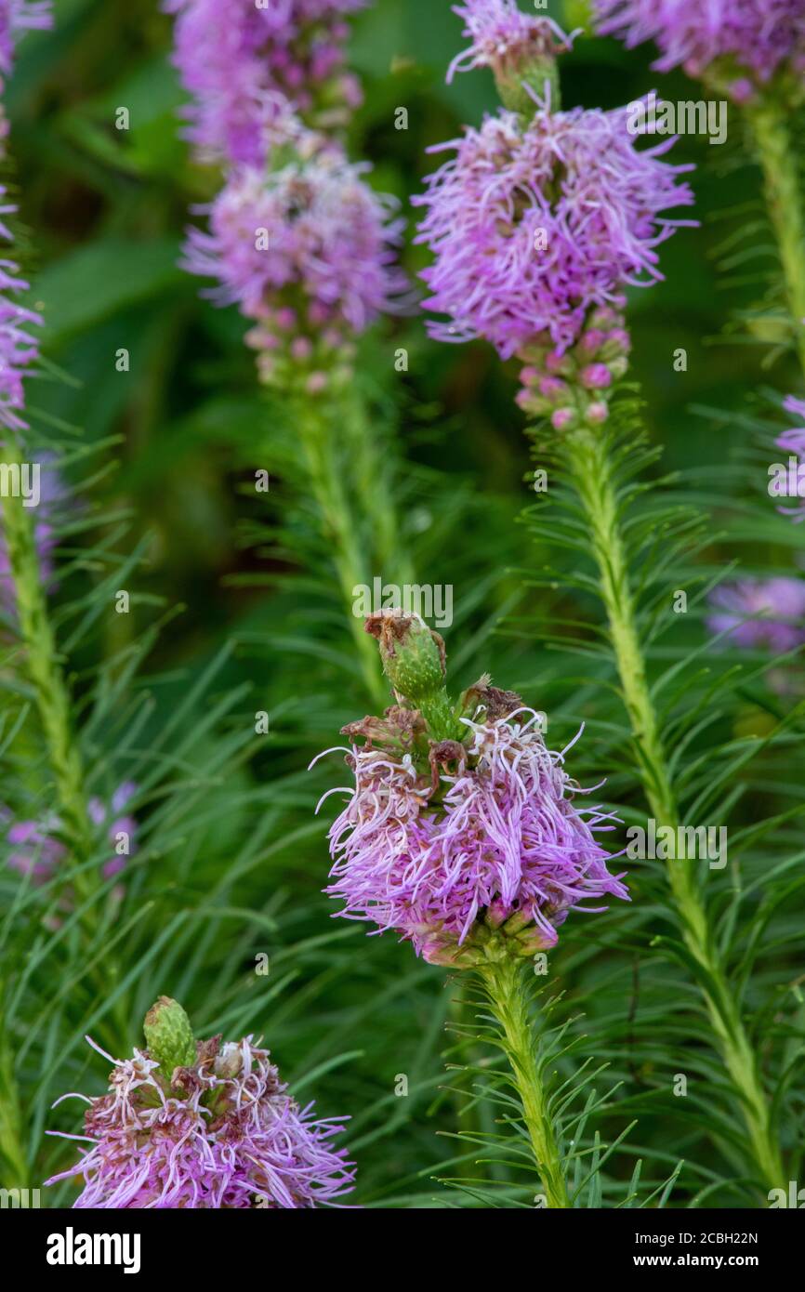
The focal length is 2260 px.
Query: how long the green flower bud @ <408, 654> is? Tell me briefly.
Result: Somewhere around 0.6 inches.
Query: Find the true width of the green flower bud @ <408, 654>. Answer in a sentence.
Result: I'd say 0.4 inches.
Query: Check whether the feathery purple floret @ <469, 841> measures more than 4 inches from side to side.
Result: No
